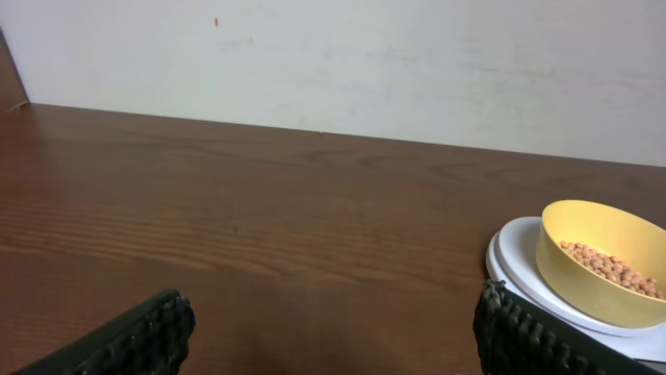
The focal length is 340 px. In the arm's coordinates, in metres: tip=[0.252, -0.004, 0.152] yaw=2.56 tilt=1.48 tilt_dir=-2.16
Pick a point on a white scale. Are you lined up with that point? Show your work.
White scale: pixel (639, 343)
Where the gripper would land if lowered vertically: below the image
Error right in the image ≈ 0.256 m
Error up in the image ≈ 0.099 m
Image right, in the arm's axes = (cos(yaw), sin(yaw)) = (cos(2.56), sin(2.56)) = (-0.836, 0.549)
Image up, in the arm's axes = (-sin(yaw), cos(yaw)) = (-0.549, -0.836)
Move = error right × image right + error up × image up = 0.256 × (-0.836, 0.549) + 0.099 × (-0.549, -0.836) = (-0.268, 0.058) m
Goal = tip + move = (0.252, -0.004) + (-0.268, 0.058) = (-0.016, 0.054) m
Distance to move = √((-0.268)² + 0.058²) = 0.274 m
Lined up (within 0.02 m)? 0.274 ≥ 0.02, so no
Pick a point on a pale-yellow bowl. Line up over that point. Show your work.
Pale-yellow bowl: pixel (588, 223)
Where the gripper would land if lowered vertically: below the image
Error right in the image ≈ 0.258 m
Error up in the image ≈ 0.196 m
Image right, in the arm's axes = (cos(yaw), sin(yaw)) = (cos(2.56), sin(2.56)) = (-0.836, 0.549)
Image up, in the arm's axes = (-sin(yaw), cos(yaw)) = (-0.549, -0.836)
Move = error right × image right + error up × image up = 0.258 × (-0.836, 0.549) + 0.196 × (-0.549, -0.836) = (-0.323, -0.022) m
Goal = tip + move = (0.252, -0.004) + (-0.323, -0.022) = (-0.071, -0.026) m
Distance to move = √((-0.323)² + (-0.022)²) = 0.324 m
Already lined up (within 0.02 m)? 0.324 ≥ 0.02, so no
